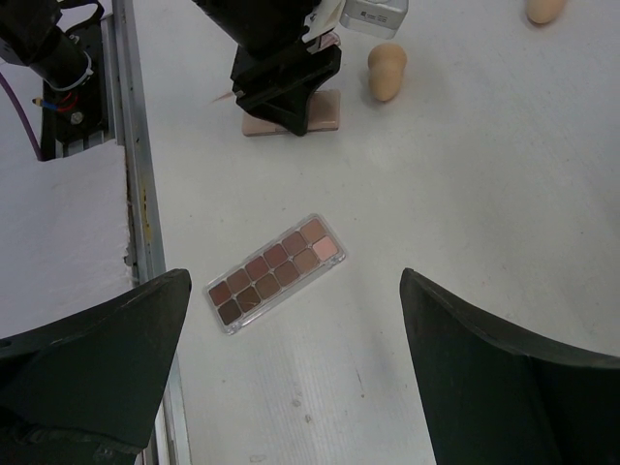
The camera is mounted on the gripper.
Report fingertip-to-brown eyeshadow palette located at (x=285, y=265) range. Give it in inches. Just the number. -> 8.1
